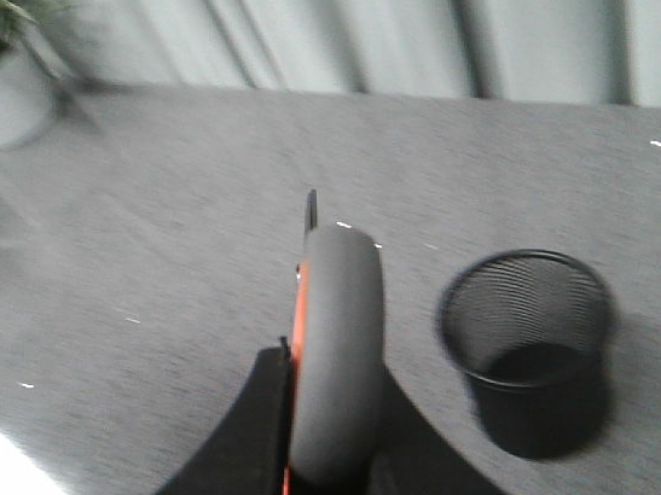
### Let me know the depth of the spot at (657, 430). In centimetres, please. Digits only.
34.9

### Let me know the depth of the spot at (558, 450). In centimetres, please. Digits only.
35.7

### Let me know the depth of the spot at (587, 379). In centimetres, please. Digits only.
33.1

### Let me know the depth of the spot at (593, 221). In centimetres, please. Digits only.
46.3

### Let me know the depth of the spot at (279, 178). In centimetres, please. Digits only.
65.9

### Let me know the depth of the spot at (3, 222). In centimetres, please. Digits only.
83.7

